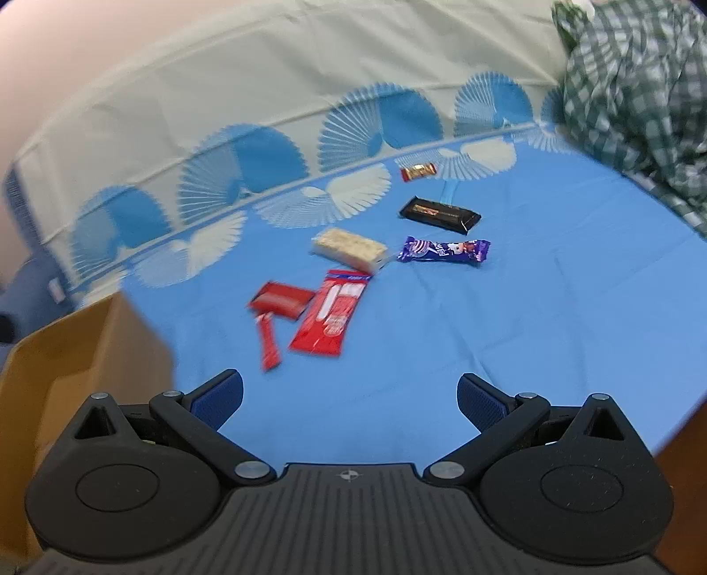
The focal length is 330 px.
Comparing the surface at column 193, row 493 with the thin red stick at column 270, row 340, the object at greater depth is the thin red stick at column 270, row 340.
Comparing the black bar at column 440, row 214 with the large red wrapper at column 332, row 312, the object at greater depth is the black bar.
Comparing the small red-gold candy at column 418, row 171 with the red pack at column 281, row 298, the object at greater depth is the small red-gold candy.
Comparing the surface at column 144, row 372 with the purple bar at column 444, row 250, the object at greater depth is the purple bar at column 444, row 250.
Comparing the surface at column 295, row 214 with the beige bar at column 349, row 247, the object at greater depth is the surface at column 295, row 214.
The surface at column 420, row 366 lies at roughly 12.7 inches from the camera.
